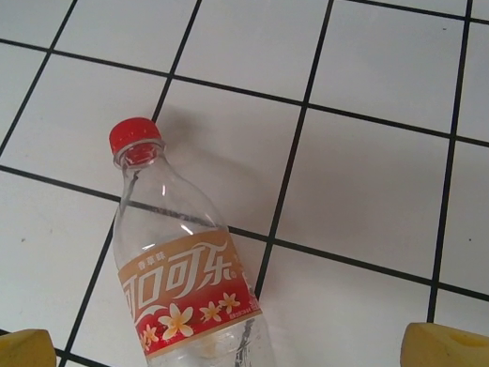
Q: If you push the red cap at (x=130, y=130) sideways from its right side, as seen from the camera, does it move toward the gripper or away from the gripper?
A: away from the gripper
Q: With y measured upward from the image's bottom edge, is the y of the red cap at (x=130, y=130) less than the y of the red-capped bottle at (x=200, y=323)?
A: no
